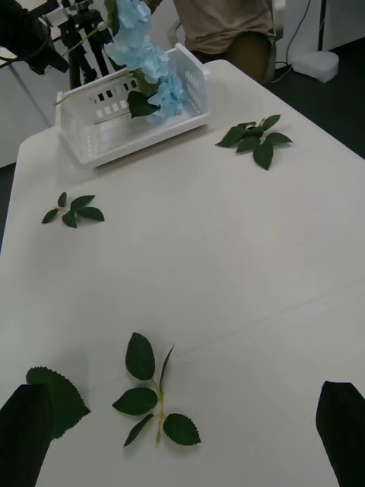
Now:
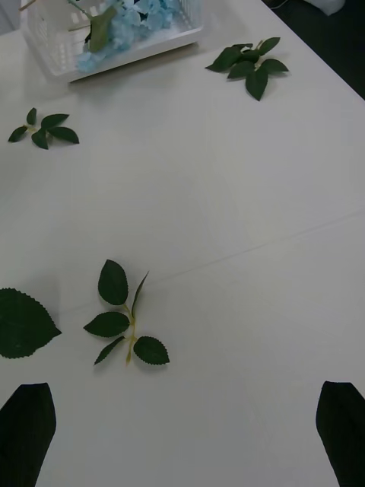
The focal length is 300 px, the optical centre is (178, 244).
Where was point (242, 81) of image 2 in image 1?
[250, 153]
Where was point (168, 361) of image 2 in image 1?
[199, 441]
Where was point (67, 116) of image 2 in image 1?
[93, 196]
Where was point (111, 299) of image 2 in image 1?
[138, 374]
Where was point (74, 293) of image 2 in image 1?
[102, 368]
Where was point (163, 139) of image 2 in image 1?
[180, 212]
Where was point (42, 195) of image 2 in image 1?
[71, 271]
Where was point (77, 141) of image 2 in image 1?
[102, 219]
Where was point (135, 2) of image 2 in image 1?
[149, 97]
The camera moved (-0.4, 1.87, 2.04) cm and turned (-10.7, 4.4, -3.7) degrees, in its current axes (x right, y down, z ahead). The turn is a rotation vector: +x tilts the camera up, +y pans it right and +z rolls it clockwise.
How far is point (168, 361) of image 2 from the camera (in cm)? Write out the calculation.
Same point in image 1: (199, 441)
Lens distortion: small
Without the rotation = (199, 441) rotated by (10.7, -4.4, 3.7) degrees = (165, 369)
Parallax in y = 369 - 361 = 8 px, too small to triangulate
Depth ≈ 33.0 cm
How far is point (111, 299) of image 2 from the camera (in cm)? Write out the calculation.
Same point in image 1: (138, 374)
Lens distortion: small
Without the rotation = (138, 374) rotated by (10.7, -4.4, 3.7) degrees = (111, 310)
Parallax in y = 310 - 299 = 11 px
Pixels from centre = 310 - 244 = 66 px
Depth = (focal length × move down - pixels from centre × move ahead) / parallax = (300 × 1.87 - 66 × 2.04) / 11 = (561 - 134.64) / 11 = 426.36 / 11 = 38.8 cm
